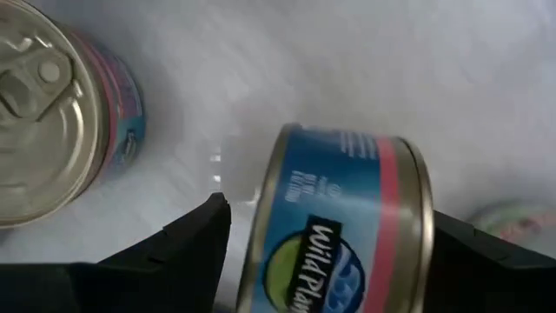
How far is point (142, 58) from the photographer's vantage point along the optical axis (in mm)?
140

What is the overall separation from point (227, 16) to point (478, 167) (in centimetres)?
15.5

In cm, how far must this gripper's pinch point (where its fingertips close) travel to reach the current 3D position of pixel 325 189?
3.9

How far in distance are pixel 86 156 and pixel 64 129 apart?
12 mm

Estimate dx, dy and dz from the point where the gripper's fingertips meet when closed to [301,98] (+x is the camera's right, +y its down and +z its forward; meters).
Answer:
(0.000, -0.050, 0.035)

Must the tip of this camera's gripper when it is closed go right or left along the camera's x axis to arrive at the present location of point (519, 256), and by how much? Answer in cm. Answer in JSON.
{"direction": "right", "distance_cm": 4.1}

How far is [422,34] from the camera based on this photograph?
5.55 inches

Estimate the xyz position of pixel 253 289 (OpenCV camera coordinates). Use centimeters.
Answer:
(-0.7, 3.4, 7.2)

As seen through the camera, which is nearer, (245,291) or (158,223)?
(245,291)

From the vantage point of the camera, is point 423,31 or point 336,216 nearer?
point 336,216

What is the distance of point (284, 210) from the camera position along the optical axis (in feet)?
0.231

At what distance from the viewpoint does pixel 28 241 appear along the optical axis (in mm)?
153

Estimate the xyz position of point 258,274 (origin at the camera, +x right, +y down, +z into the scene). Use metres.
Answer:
(-0.006, 0.029, 0.072)

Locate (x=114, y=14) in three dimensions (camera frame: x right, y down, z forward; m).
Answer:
(-0.081, -0.071, 0.136)

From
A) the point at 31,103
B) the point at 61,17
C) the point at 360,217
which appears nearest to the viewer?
the point at 360,217

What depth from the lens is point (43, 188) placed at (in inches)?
4.09

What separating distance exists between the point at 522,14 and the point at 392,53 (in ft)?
0.223

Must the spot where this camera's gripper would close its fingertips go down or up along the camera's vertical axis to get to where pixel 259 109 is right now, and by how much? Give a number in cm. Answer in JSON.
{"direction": "up", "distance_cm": 4.5}

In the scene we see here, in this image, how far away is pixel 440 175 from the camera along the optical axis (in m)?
0.153

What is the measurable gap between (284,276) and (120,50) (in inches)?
5.29

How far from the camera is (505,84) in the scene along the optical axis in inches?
5.75

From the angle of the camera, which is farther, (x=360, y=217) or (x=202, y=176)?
(x=202, y=176)

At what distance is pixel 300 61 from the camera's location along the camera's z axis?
0.142m

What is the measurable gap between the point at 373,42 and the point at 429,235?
0.106m

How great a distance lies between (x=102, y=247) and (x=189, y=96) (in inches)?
3.83

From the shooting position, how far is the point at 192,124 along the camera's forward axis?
145mm

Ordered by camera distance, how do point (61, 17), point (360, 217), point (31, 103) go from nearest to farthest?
point (360, 217) < point (31, 103) < point (61, 17)
